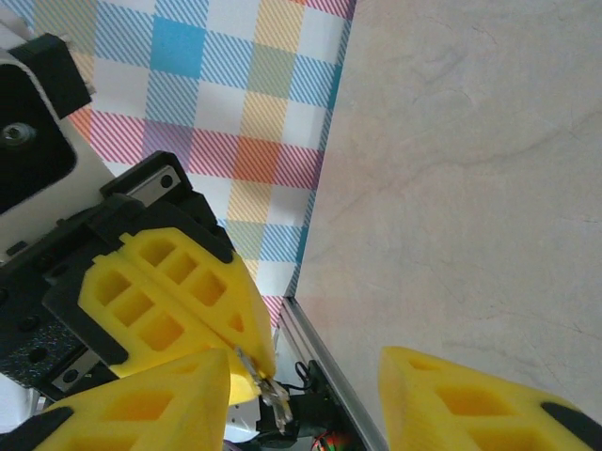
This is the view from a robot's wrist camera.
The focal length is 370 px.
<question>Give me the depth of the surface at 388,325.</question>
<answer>18.9 in.</answer>
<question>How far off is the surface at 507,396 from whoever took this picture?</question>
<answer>2.6 in.</answer>
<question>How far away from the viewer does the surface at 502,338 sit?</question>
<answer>12.7 in.</answer>
